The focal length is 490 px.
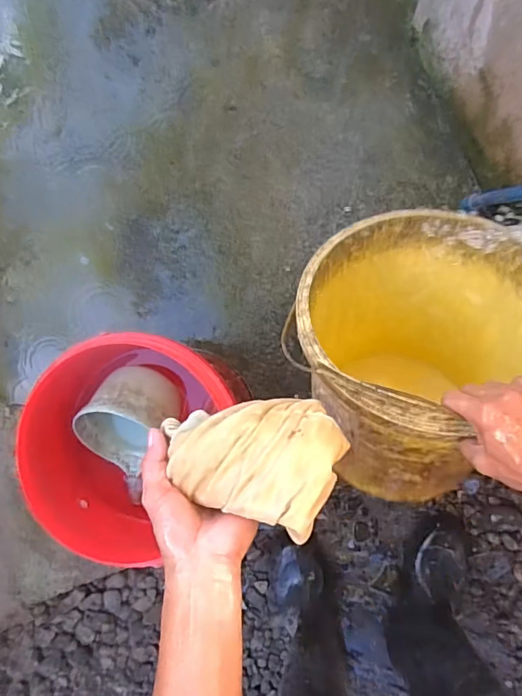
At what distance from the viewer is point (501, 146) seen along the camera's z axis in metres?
0.74

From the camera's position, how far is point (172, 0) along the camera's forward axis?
0.93 metres

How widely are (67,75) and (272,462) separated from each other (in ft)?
3.13

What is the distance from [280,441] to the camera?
33.6 cm

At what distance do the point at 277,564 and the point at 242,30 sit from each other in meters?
1.02

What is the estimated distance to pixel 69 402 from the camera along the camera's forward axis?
2.300 ft

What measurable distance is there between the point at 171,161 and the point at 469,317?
1.973 ft

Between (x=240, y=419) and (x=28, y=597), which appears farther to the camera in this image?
(x=28, y=597)

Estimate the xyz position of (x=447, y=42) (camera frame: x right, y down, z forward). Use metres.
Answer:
(0.284, -0.465, 0.751)

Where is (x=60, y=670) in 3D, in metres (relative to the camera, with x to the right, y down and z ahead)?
(-0.425, 0.685, 1.048)

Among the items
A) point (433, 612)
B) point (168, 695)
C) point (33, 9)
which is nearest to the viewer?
point (168, 695)

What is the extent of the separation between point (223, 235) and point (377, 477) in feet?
1.71

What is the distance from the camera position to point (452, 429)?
44.7 cm

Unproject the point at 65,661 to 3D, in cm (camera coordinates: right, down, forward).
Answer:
(-41.5, 66.7, 104.9)

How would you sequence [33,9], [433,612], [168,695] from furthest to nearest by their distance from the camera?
[33,9]
[433,612]
[168,695]

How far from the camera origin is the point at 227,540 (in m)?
0.33

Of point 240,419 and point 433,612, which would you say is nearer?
point 240,419

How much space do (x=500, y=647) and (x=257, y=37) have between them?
4.071ft

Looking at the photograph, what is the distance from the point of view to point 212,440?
13.49 inches

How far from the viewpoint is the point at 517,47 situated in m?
0.61

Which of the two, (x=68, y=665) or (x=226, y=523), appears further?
(x=68, y=665)

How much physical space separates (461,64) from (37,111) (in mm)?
774

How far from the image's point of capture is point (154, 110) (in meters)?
0.93
